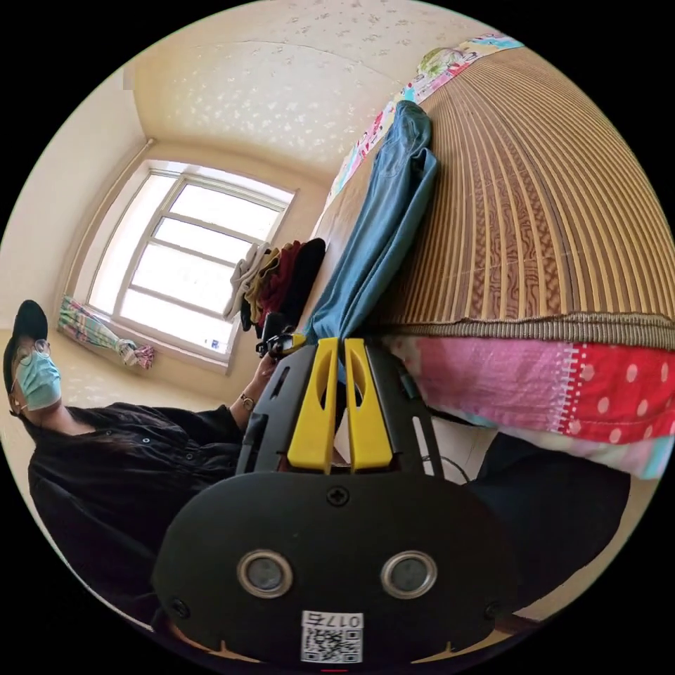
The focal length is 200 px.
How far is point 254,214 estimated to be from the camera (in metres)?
1.90

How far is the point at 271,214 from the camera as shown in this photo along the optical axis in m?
1.96

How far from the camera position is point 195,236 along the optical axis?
66.76 inches

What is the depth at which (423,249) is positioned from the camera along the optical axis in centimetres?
19.7

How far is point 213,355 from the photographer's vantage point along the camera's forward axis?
6.160 feet

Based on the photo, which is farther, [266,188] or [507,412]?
[266,188]

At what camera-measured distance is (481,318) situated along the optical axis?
0.12m

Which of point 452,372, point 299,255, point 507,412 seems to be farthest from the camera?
point 299,255

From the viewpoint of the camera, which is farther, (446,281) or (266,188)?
(266,188)

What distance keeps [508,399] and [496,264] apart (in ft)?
0.33

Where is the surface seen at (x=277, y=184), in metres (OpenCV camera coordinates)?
(-0.675, -1.800, 1.717)

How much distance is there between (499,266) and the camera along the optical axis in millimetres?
111

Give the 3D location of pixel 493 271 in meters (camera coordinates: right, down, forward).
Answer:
(0.117, -0.055, 0.114)

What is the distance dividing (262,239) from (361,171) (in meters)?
1.69

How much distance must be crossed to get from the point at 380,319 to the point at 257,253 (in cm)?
81.3

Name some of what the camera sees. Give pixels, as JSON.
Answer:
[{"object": "polka-dot quilt", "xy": [598, 401]}, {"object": "striped mat", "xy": [562, 211]}]

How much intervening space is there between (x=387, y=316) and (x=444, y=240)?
0.11 m

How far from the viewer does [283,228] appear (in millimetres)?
1819
